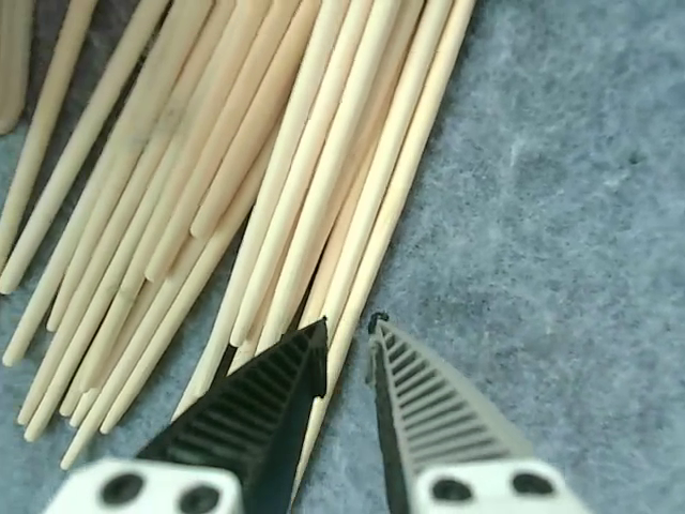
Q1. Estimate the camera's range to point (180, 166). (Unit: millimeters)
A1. ~135 millimeters.

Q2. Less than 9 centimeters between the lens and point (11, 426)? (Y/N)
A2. N.

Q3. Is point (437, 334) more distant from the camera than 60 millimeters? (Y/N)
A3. Y.

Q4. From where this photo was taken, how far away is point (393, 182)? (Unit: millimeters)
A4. ~124 millimeters.

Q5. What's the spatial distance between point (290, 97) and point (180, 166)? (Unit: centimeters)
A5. ~3.7 centimeters.

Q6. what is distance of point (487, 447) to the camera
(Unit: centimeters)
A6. ~8.2 centimeters.

